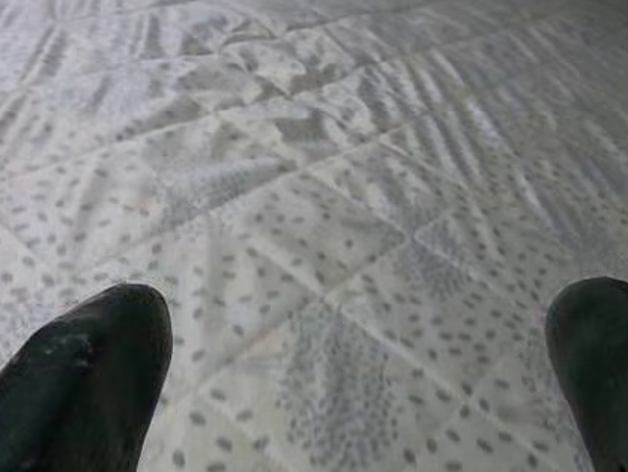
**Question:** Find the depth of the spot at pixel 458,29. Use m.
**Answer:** 0.808 metres

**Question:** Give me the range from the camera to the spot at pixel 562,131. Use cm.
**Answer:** 63.0 centimetres

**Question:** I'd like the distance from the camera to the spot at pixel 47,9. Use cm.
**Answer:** 57.3 centimetres

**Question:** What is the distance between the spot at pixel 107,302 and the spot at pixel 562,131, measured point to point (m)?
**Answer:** 0.624 metres

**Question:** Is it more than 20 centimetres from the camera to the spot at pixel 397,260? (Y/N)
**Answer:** Y

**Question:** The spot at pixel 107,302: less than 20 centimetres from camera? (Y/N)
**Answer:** Y

